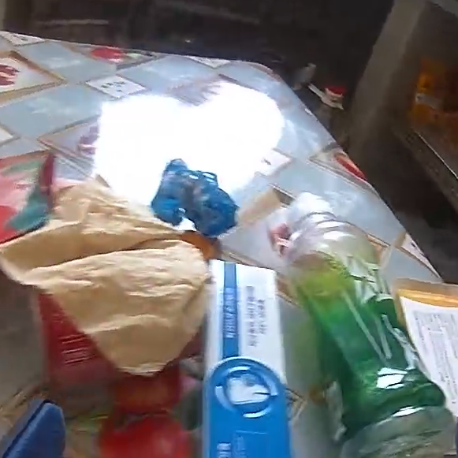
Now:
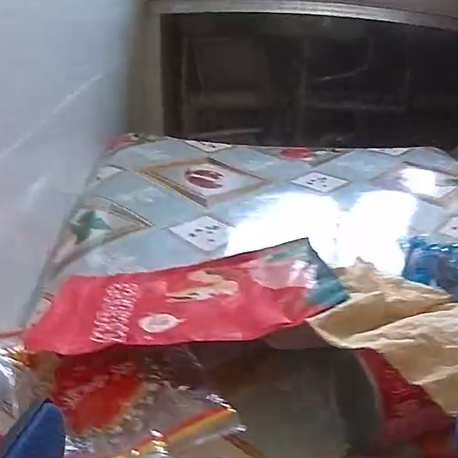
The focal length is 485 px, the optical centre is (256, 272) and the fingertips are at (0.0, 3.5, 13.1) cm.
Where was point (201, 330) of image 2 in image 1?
out of view
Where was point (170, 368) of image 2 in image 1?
out of view
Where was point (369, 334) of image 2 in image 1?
[49, 270]
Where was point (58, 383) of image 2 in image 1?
out of view
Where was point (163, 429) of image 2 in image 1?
out of view
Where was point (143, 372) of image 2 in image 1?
out of view
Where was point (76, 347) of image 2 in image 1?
out of view
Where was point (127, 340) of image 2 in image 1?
out of view
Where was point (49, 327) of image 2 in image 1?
out of view
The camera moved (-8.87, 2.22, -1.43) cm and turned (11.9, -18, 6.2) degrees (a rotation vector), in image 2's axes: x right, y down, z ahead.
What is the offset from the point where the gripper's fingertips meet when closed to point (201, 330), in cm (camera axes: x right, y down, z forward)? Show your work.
Same point in image 1: out of view, so can't triangulate
Estimated depth ~ 29.5 cm
Right of the camera = (x - centre x) * depth / focal length = (201 - 256) * 29.5 / 485 = -3.3 cm
Down from the camera = (y - centre y) * depth / focal length = (330 - 272) * 29.5 / 485 = 3.5 cm
Offset = (right, down, depth) - fingertips = (-3.3, 3.5, 29.5) - (0.0, 3.5, 13.1) = (-3.3, 0.0, 16.4) cm
Would closing now pinch that exact spot? no
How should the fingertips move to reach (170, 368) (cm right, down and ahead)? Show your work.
Same point in image 1: out of view, so can't triangulate
Estimated depth ~ 28.9 cm
Right of the camera ~ -5.2 cm
Down from the camera ~ 5.9 cm
Offset = (right, down, depth) - fingertips = (-5.2, 5.9, 28.9) - (0.0, 3.5, 13.1) = (-5.2, 2.4, 15.8) cm
Would closing now pinch that exact spot? no
